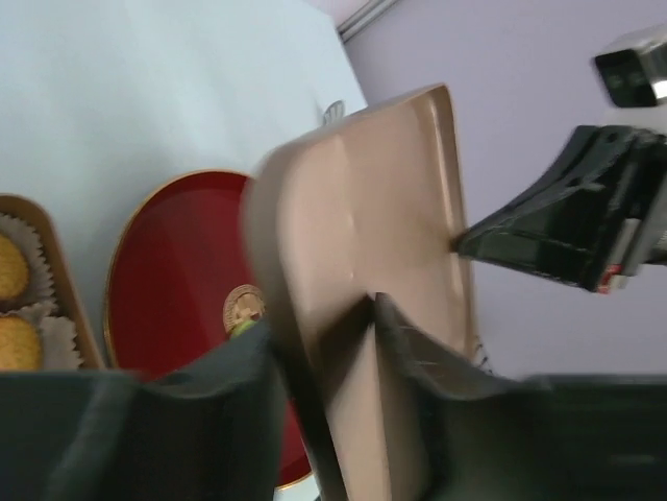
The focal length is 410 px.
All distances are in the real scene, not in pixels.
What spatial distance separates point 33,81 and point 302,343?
35.0 cm

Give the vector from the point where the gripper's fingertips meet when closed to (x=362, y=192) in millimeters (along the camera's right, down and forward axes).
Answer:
(11, -40, 2)

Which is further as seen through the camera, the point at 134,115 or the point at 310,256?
the point at 134,115

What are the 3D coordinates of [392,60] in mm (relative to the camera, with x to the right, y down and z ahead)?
(118, -411, 861)

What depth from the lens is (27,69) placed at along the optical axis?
1.033ft

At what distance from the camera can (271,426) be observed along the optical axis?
0.101m

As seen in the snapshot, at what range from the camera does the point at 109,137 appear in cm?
35.1

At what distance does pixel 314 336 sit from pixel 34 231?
23.6 centimetres

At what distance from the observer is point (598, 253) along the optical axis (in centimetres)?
25.0

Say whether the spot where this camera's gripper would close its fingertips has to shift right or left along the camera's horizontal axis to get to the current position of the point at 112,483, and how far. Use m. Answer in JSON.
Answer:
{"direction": "left", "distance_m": 0.019}

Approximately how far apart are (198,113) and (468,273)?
338 mm

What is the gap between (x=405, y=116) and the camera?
200mm

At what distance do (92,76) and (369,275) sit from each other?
348mm

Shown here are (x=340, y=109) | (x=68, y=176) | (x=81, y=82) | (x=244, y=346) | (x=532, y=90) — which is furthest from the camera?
(x=532, y=90)

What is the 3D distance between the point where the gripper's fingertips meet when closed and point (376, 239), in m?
0.031

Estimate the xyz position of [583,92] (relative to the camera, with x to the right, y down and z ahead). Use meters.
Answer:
(0.425, -0.278, 0.696)

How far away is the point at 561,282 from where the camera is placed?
26.4cm

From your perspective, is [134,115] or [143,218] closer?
[143,218]

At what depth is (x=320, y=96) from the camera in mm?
678

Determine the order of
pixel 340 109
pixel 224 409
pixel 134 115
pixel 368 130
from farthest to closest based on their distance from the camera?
1. pixel 340 109
2. pixel 134 115
3. pixel 368 130
4. pixel 224 409

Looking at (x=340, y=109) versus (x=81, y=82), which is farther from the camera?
(x=340, y=109)

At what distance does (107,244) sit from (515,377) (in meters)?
0.802

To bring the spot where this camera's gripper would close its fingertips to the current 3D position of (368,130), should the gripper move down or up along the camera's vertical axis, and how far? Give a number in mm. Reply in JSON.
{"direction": "up", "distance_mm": 65}

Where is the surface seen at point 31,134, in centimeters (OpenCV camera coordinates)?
(-22.9, -9.0, 30.2)

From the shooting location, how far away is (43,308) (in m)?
0.239

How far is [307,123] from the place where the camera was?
618 mm

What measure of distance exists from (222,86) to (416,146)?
0.361m
